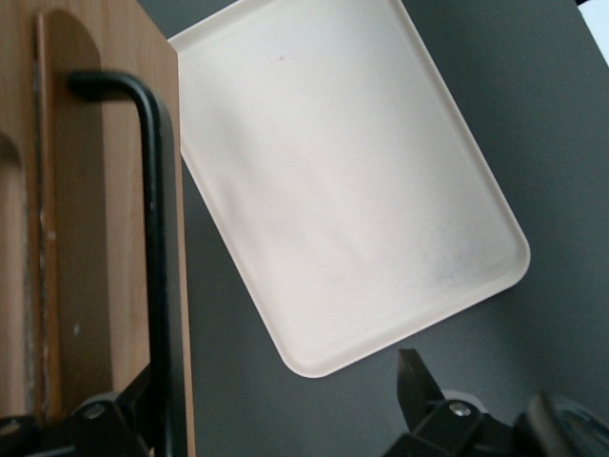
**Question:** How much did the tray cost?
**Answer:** I can't tell from the photo what the tray cost.

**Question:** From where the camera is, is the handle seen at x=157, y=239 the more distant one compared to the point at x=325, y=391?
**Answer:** No.

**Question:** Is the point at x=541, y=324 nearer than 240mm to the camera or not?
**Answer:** No.

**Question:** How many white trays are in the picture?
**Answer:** There is one white tray.

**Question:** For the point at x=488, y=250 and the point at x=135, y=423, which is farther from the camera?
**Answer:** point at x=488, y=250

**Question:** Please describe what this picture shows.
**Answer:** An empty white tray with rounded corners lies on a dark grey surface, next to a wooden piece with a black bar handle, with black gripper parts along the bottom edge.

